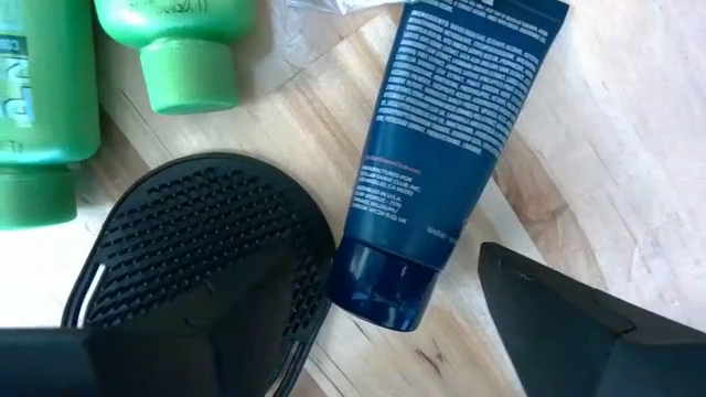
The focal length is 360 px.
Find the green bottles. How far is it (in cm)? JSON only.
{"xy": [44, 110], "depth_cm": 9.1}
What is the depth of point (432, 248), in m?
0.10
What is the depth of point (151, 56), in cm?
8.9
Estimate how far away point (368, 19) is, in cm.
10.8
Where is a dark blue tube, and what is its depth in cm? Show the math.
Location: (442, 143)
Endpoints: (372, 117), (490, 173)
Size in the image = sqrt((490 - 372)**2 + (173 - 117)**2) = 131 px
Physical size ~ 3.7 cm
Depth = focal length * physical size / size in the image = 360 * 3.7 / 131 = 10.2 cm
